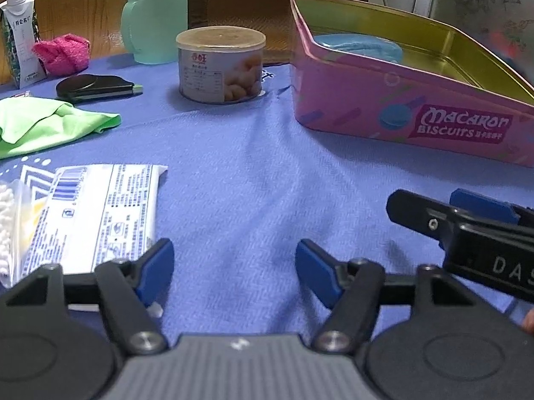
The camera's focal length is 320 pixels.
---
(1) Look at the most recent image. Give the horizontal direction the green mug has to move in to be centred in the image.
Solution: right
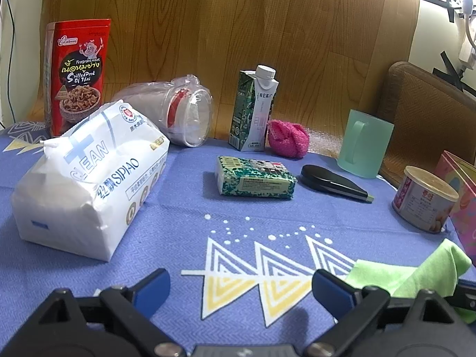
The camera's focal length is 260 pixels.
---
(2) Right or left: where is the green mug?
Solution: right
